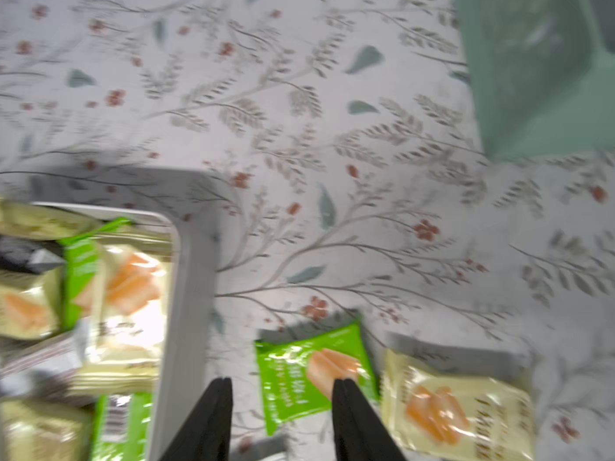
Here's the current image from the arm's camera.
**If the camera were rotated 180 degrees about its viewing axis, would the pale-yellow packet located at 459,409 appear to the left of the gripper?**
yes

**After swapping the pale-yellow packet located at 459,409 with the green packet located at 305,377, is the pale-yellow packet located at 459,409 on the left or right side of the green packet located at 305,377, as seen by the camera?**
left

